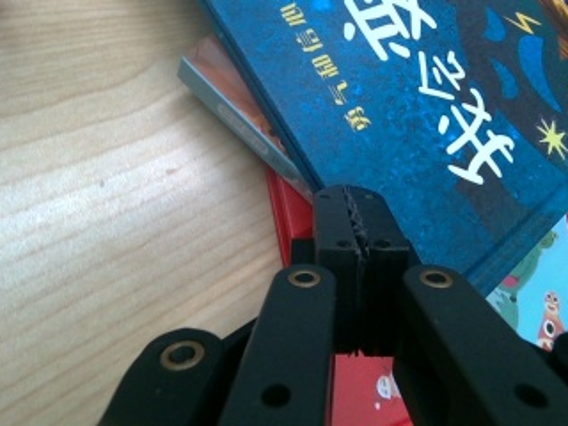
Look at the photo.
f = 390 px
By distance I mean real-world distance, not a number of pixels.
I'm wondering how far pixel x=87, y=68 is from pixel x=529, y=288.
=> roughly 167 millimetres
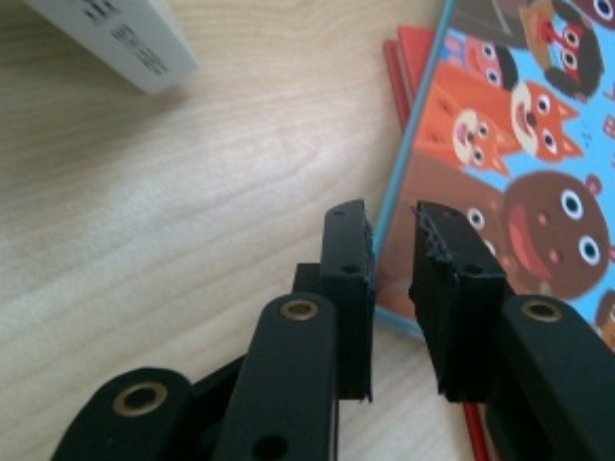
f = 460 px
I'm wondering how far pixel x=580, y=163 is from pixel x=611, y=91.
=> roughly 47 millimetres
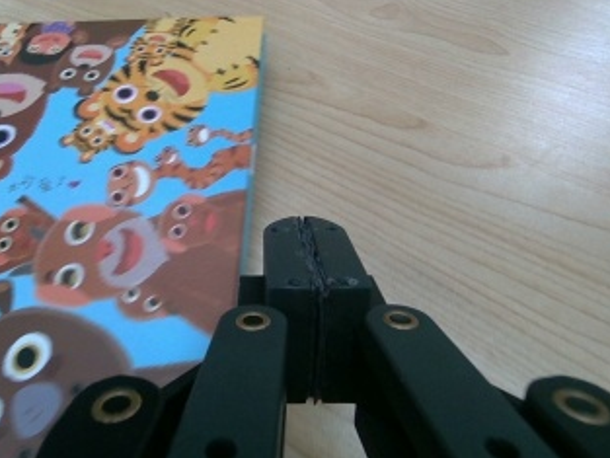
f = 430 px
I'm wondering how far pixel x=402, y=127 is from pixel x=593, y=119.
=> roughly 73 millimetres
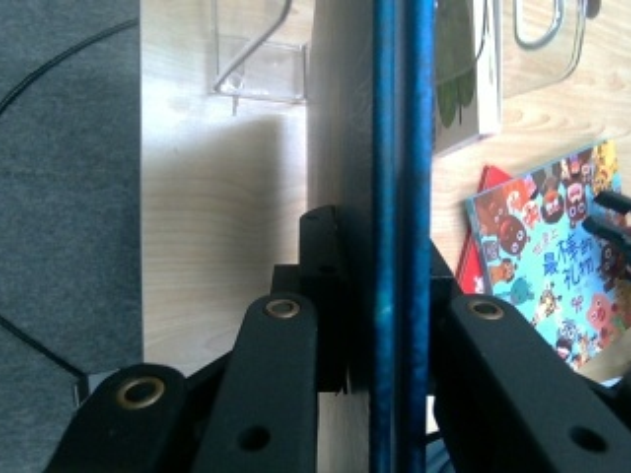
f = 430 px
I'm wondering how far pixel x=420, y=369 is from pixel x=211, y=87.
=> roughly 319 millimetres
